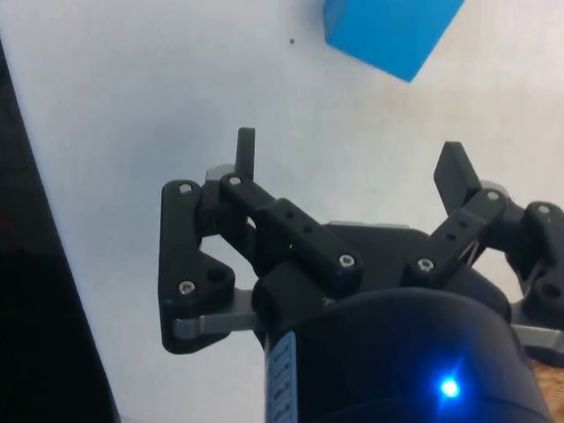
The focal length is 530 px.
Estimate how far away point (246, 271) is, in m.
0.429
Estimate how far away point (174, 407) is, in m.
0.562
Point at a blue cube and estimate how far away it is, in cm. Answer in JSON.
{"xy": [392, 34], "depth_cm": 25.1}
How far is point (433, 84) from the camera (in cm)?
32.1
